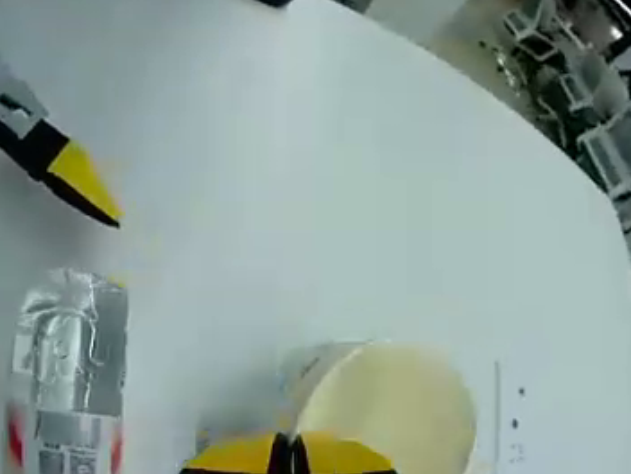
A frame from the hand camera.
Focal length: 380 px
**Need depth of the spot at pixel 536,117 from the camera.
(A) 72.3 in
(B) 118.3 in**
B

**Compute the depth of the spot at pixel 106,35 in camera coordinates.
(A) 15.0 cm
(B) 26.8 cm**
B

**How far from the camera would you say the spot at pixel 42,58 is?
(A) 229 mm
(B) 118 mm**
A

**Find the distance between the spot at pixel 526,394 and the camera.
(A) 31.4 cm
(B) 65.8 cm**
A

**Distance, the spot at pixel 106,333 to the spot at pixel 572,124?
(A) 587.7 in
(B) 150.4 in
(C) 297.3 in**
B

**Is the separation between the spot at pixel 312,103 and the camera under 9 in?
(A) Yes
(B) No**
B

